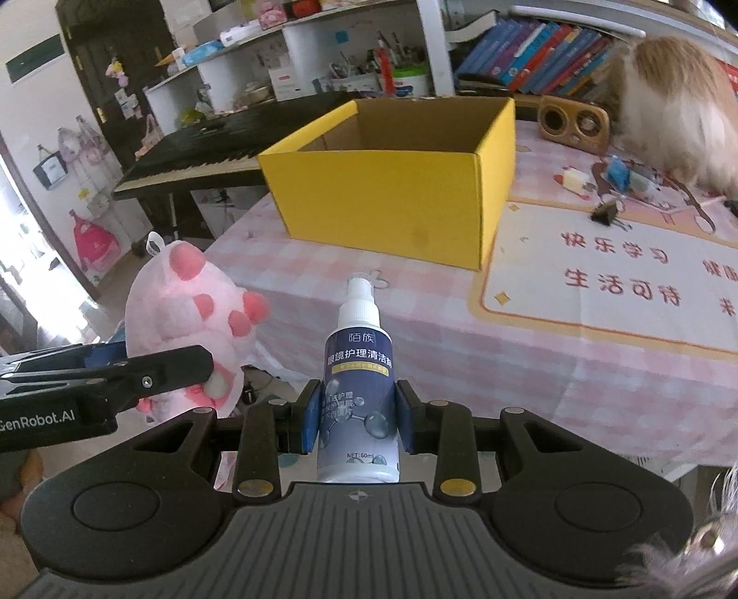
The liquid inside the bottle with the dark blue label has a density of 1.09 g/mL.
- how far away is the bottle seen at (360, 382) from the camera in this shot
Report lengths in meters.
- 0.125 m
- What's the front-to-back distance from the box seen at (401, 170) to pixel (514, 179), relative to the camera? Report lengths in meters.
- 0.144 m
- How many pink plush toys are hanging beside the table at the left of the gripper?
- There is one pink plush toy.
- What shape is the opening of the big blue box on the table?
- The big open box on the table is yellow, not blue.
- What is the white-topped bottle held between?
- the two gripper jaws
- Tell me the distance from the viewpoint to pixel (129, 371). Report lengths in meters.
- 0.116 m
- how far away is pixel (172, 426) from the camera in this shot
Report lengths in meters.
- 0.076 m
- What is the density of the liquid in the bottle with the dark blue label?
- Its density is 1.09 g/mL.
